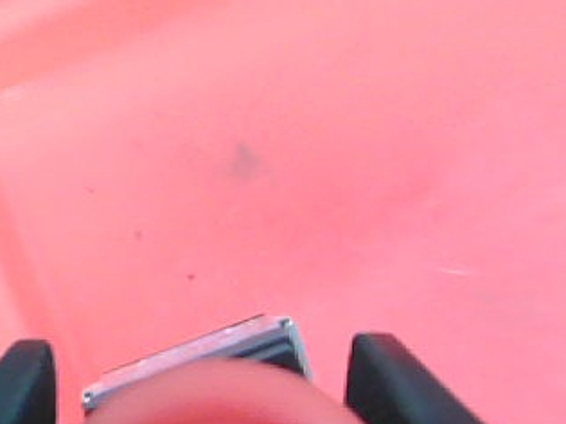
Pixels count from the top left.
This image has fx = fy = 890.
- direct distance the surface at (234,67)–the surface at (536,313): 14.4 cm.
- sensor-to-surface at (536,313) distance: 32.8 cm.
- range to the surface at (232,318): 32.0 cm.
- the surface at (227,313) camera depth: 32.0 cm.
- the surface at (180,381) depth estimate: 9.5 cm.
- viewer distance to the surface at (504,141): 34.6 cm.
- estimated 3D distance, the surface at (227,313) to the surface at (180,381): 22.6 cm.
